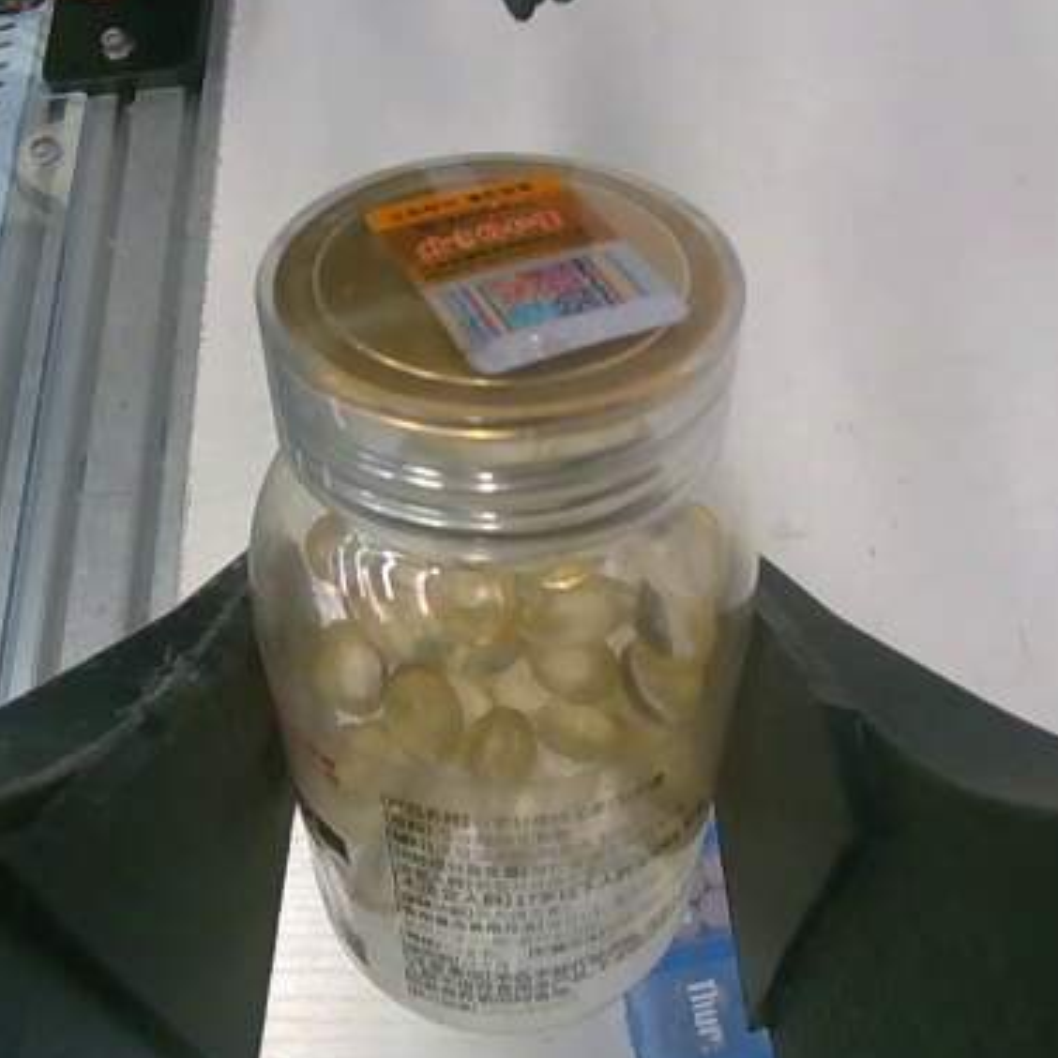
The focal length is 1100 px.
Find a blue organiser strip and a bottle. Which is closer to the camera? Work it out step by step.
Blue organiser strip: at (687, 1008), depth ≈ 28.0 cm
Bottle: at (505, 564), depth ≈ 8.8 cm
Depths: 8.8 < 28.0
Closer: bottle
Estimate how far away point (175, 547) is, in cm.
37.7
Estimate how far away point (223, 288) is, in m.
0.416
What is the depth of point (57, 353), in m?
0.417
